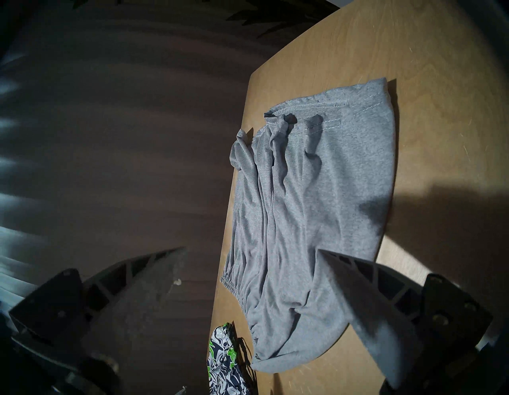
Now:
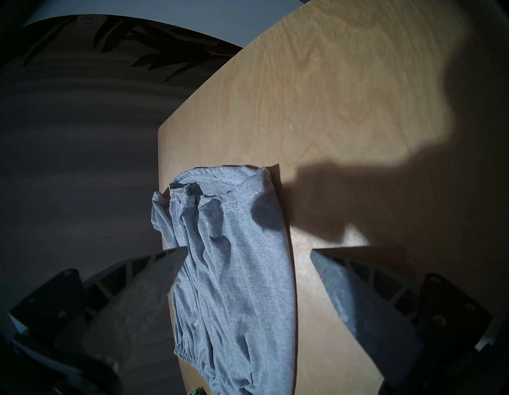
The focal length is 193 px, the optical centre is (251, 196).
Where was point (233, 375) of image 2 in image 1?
[283, 299]
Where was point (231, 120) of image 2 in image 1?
[347, 48]
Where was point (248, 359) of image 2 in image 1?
[312, 274]
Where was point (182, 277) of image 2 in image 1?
[251, 207]
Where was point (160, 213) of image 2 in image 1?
[243, 147]
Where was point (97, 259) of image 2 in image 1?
[165, 193]
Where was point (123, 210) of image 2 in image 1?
[198, 154]
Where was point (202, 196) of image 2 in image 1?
[296, 124]
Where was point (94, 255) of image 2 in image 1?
[164, 189]
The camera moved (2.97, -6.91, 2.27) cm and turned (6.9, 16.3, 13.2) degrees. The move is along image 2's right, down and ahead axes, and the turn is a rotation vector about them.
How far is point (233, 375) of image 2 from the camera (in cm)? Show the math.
Match in image 1: (283, 299)
Lens distortion: too large to triangulate
Depth ≈ 21.3 cm
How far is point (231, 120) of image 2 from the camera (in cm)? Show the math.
Match in image 1: (347, 48)
Lens distortion: too large to triangulate
Depth ≈ 18.7 cm
